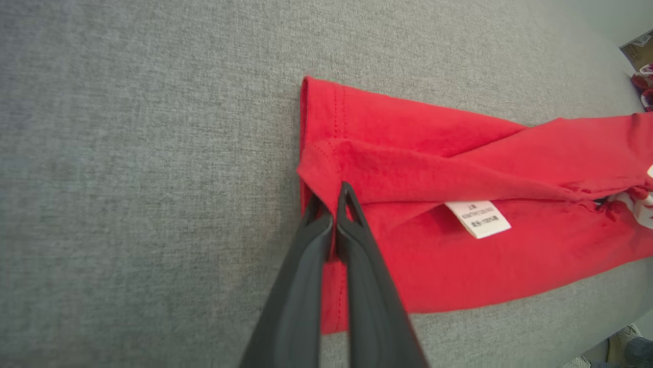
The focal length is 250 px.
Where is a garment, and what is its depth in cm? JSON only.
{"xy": [491, 150], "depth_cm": 16.6}
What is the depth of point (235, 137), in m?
0.109
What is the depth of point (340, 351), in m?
0.109
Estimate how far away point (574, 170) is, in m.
0.188
